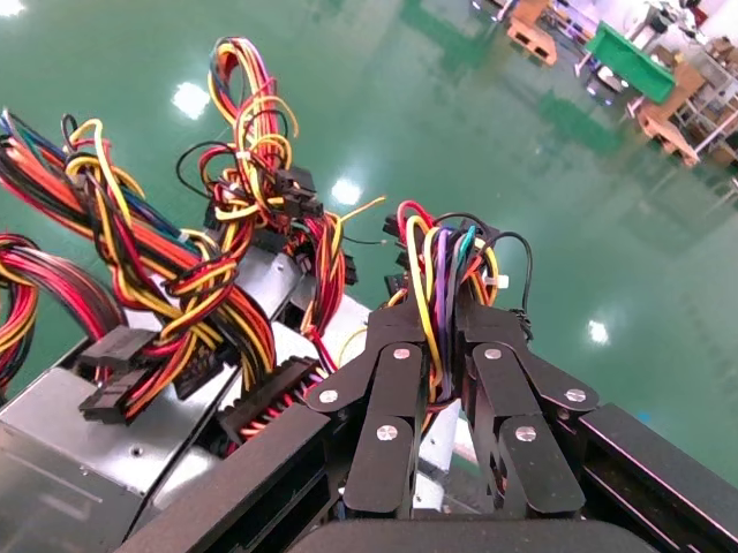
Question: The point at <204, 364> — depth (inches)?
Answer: 9.3 in

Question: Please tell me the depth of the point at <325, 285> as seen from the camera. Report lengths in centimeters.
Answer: 30.2 cm

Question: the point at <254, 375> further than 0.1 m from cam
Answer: Yes

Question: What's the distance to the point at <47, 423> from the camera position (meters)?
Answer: 0.216 m

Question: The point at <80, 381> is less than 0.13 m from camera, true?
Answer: No

